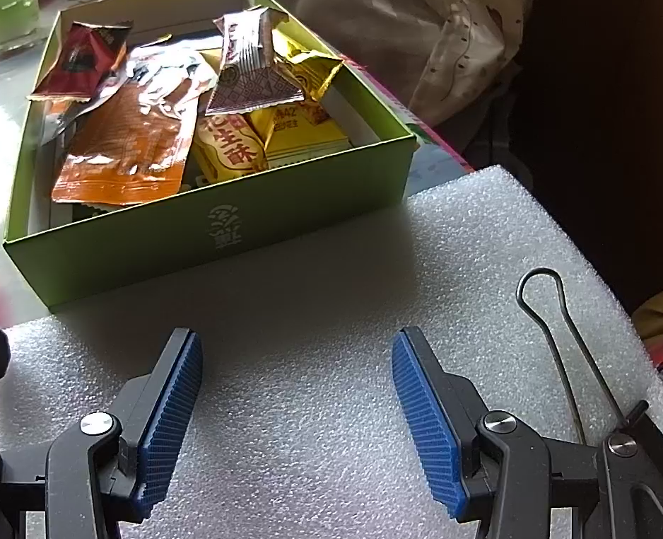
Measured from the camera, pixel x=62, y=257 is 12.1 cm away.
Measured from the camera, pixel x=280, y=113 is 16.5 cm away.
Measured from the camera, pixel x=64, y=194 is 13.9 cm away.
